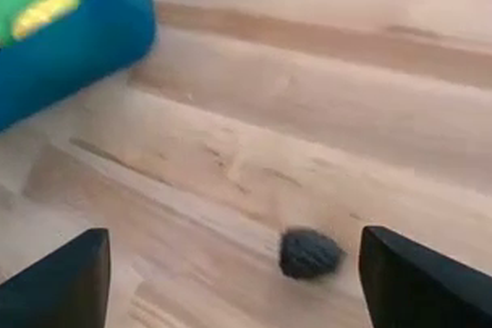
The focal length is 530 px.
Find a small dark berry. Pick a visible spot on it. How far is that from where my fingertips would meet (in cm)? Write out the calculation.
Where the fingertips would meet: pixel (242, 248), depth ≈ 10.9 cm
Small dark berry: pixel (309, 256), depth ≈ 21.8 cm
Ahead = object depth - fingertip depth = 21.8 - 10.9 = 10.9 cm
Right of the fingertips ≈ 3.9 cm
Down from the fingertips ≈ 2.2 cm
Total distance = √(ahead² + right² + down²) = √(10.9² + 3.9² + 2.2²) = 11.8 cm
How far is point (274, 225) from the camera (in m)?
0.249
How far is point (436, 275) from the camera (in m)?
0.080
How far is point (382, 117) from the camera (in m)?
0.240
